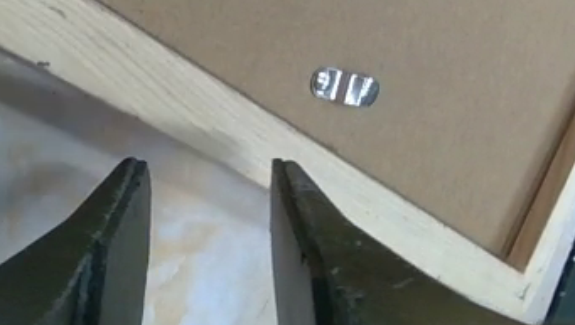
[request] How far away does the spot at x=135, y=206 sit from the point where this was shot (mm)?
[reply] around 125 millimeters
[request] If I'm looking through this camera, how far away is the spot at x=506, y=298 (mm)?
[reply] around 259 millimeters
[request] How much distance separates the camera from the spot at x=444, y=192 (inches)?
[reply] around 9.0 inches
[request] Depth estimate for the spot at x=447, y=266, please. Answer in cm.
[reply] around 23.1 centimeters
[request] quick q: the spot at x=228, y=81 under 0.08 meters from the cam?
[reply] no
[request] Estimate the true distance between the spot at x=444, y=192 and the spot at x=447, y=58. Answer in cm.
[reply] around 4.2 centimeters
